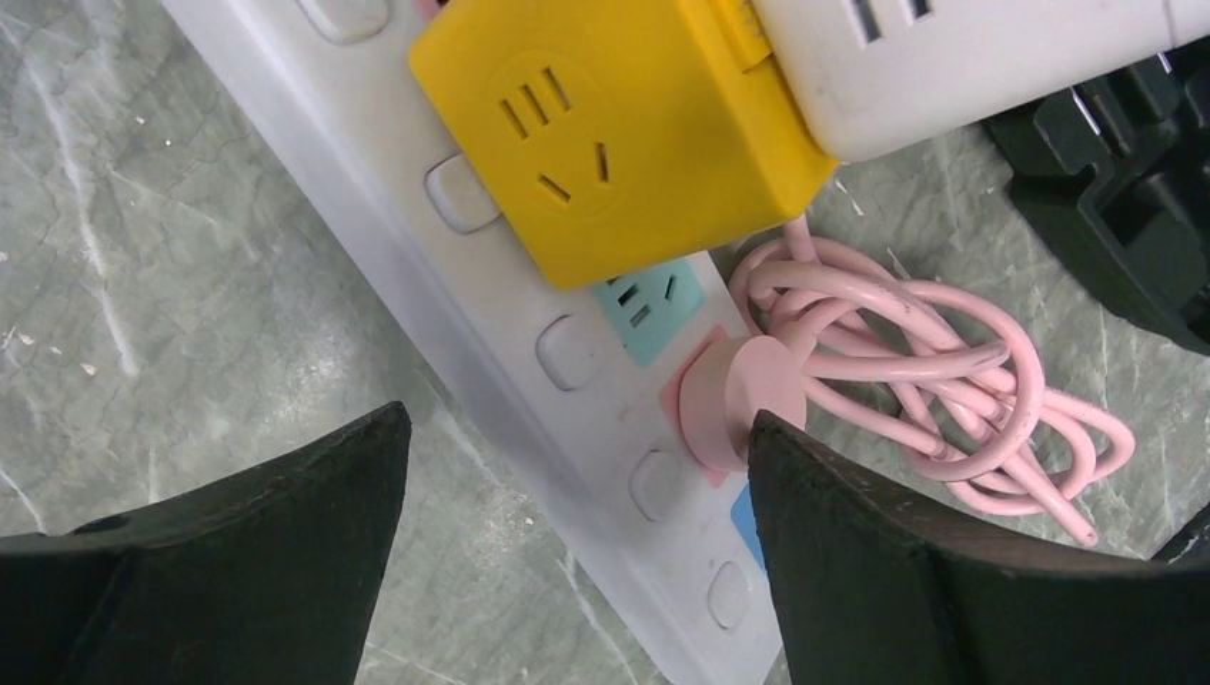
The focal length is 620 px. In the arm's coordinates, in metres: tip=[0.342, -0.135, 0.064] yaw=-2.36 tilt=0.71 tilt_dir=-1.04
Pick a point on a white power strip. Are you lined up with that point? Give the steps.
White power strip: at (518, 341)
Where the gripper would land, going straight down: (578, 418)
Offset right in the image ≈ -0.015 m
Offset up in the image ≈ 0.020 m
Image right, in the arm's axes = (cos(yaw), sin(yaw)) = (cos(-2.36), sin(-2.36)) = (-0.710, -0.704)
Image up, in the arm's axes = (-sin(yaw), cos(yaw)) = (0.704, -0.710)
Move = offset right · image right + offset up · image up = -0.015 · (-0.710, -0.704) + 0.020 · (0.704, -0.710) = (0.025, -0.004) m
New position = tip + move = (0.342, -0.135) + (0.025, -0.004) = (0.367, -0.139) m
Distance to move = √(0.025² + (-0.004)²) = 0.025 m
Lined up (within 0.02 m)? 0.025 ≥ 0.02, so no
